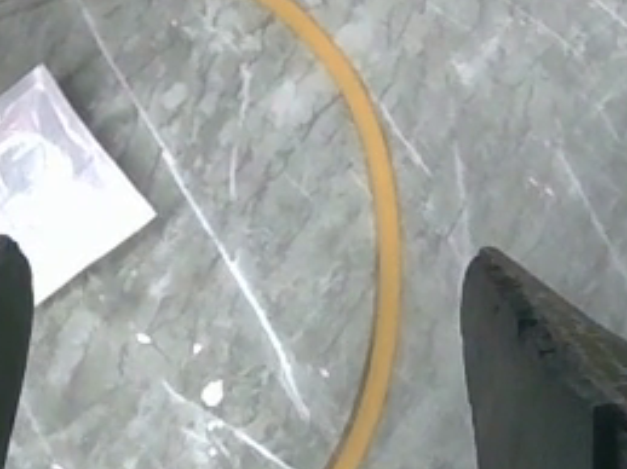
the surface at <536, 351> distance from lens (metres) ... 0.108
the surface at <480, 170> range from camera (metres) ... 0.376
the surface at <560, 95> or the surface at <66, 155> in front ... surface at <66, 155>
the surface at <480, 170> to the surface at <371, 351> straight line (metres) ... 0.076
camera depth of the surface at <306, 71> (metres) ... 0.361
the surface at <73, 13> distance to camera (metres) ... 0.342
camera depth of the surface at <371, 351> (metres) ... 0.357
